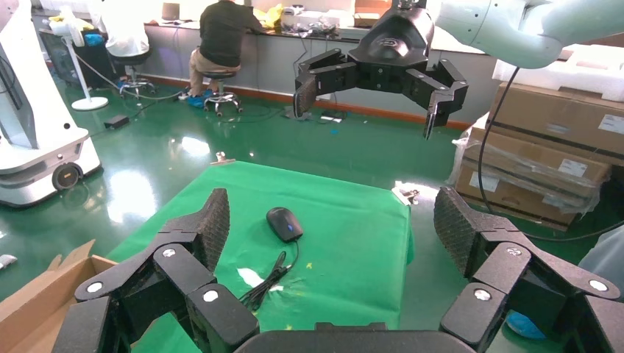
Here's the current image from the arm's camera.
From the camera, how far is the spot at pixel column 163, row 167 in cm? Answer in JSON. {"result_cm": 244}
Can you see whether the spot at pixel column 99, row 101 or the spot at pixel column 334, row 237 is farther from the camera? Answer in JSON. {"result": "spot at pixel column 99, row 101"}
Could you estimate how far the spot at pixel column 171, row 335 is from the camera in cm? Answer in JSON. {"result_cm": 52}
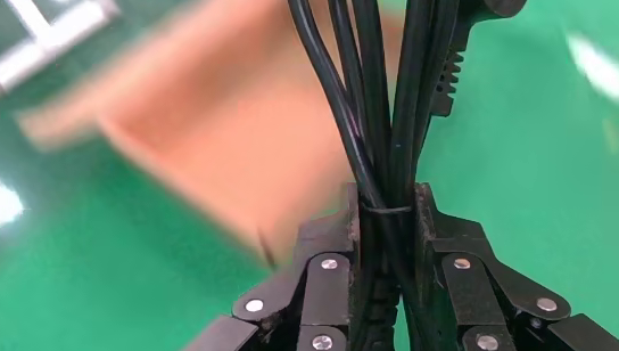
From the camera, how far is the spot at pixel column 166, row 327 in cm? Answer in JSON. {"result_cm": 37}
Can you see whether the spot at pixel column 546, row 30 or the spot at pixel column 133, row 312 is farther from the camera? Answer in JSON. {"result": "spot at pixel column 546, row 30"}
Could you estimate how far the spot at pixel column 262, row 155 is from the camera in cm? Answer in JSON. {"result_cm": 45}
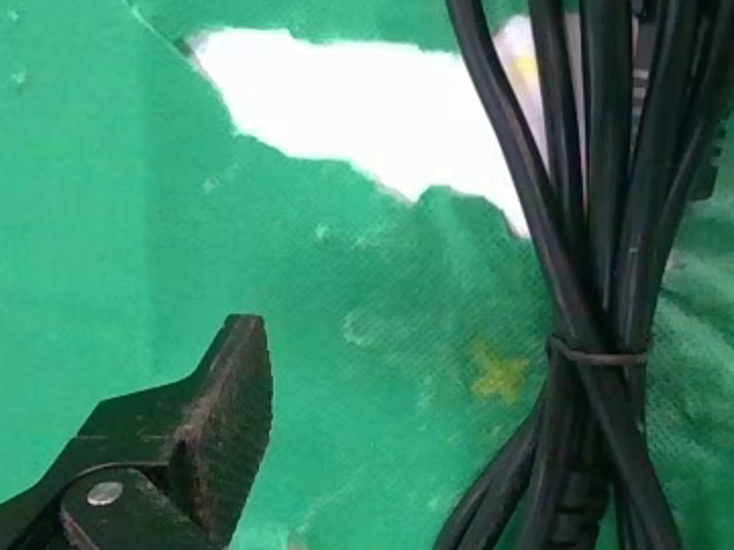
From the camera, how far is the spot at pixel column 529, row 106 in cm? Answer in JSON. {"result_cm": 18}
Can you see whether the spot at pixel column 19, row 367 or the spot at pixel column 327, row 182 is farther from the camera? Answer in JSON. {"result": "spot at pixel column 19, row 367"}
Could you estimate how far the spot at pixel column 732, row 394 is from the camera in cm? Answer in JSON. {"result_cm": 17}
